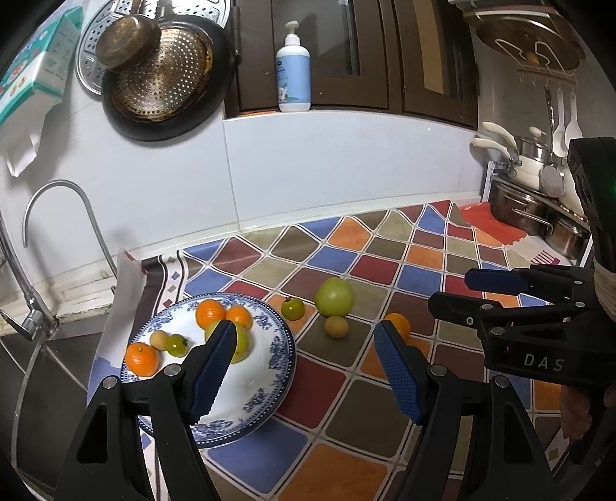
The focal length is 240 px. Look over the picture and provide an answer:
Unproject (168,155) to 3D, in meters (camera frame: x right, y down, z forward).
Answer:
(-0.228, -0.177, 0.318)

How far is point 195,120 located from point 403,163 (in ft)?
1.407

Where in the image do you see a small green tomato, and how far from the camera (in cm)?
(292, 308), 28.6 cm

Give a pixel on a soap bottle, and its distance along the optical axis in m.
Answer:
(293, 73), 0.314 m

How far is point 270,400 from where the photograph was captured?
19.0 cm

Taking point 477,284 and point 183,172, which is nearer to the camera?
point 477,284

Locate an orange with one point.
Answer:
(399,321)

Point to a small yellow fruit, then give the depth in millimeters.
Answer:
(336,326), 258 millimeters

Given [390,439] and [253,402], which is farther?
[253,402]

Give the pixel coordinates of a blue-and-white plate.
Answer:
(286, 348)

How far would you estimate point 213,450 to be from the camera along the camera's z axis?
152 millimetres

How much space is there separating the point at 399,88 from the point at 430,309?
0.558m

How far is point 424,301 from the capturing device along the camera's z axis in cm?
30.4

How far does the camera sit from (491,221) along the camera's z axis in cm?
52.3

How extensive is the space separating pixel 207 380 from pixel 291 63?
0.448 meters

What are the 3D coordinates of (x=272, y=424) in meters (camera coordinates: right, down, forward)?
(-0.031, 0.150, 0.180)

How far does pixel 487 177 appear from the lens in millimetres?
532

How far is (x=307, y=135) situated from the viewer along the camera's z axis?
0.380 m

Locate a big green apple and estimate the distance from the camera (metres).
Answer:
(333,295), 0.272 metres

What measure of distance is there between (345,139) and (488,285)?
0.366 m

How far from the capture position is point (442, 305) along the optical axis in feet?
0.433

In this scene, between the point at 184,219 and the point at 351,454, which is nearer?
the point at 351,454

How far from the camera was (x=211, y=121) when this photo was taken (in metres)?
0.315
